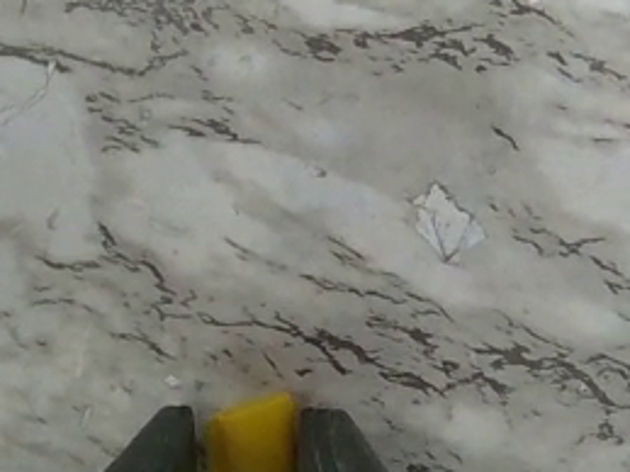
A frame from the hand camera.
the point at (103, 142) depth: 14.8 cm.
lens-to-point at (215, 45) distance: 14.5 cm.
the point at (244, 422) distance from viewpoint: 14.6 cm.
